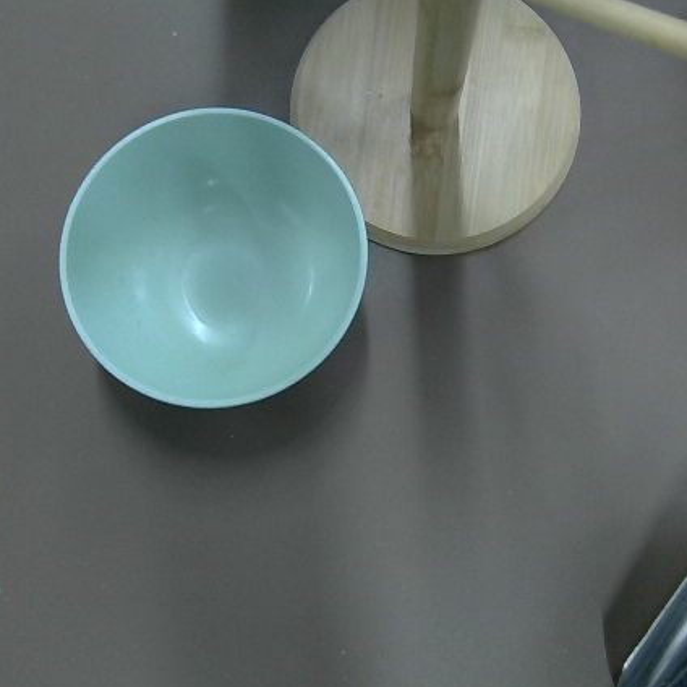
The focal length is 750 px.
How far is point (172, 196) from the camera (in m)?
0.36
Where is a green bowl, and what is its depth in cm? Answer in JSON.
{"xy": [216, 248], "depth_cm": 37.7}
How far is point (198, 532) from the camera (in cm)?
36.6
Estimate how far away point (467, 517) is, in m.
0.37
